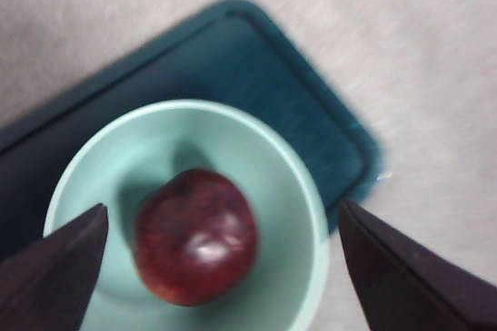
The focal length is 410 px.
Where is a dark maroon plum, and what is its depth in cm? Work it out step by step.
Location: (196, 236)
Opposite edges: (141, 277), (246, 201)
Size in pixels = sqrt((246 - 141)**2 + (277 - 201)**2) = 130 px
True size ~ 5.9 cm
Depth = focal length * true size / size in pixels = 410 * 5.9 / 130 = 18.6 cm
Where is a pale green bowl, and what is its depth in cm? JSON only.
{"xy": [166, 138], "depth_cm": 22.0}
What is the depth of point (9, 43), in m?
0.248
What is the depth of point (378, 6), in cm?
33.2
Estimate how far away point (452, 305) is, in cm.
7.1
